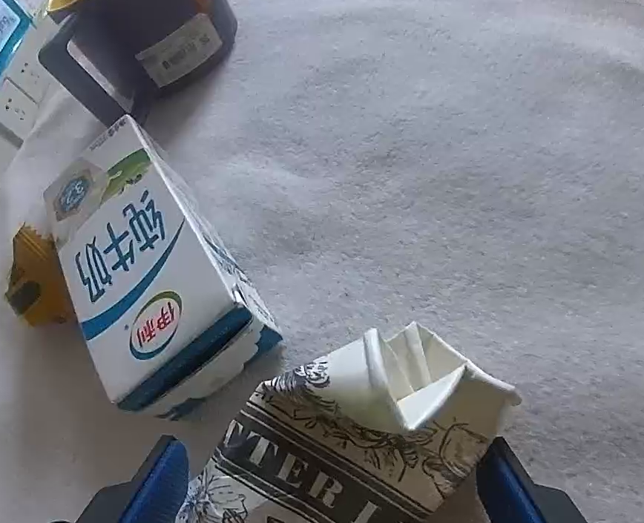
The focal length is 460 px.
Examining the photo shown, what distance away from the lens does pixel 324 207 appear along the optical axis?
18.5cm

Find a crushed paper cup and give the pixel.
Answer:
(332, 481)

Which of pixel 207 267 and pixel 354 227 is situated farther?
pixel 354 227

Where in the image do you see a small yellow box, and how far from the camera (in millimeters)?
(35, 281), 174 millimeters

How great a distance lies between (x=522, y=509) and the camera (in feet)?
0.262

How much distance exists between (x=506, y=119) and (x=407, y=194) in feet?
0.195

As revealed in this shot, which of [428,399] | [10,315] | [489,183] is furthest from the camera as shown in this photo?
[10,315]

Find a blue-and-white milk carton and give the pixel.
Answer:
(147, 274)

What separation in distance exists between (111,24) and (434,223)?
0.187 meters

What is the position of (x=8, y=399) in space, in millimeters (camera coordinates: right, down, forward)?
(-169, 67, 193)

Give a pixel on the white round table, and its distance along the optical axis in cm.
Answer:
(555, 162), 16.6 cm

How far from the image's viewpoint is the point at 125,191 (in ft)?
0.548

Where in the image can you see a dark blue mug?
(154, 14)

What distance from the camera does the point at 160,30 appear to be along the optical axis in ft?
0.700

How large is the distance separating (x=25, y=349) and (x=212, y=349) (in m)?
0.139

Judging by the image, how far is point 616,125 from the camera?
0.167 meters

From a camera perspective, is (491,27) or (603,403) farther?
(491,27)

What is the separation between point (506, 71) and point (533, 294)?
0.115m

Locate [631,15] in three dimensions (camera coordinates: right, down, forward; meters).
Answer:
(0.178, -0.154, 0.195)

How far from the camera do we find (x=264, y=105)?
0.729 ft

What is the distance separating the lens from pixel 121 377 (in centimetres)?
13.4

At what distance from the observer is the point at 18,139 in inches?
23.45
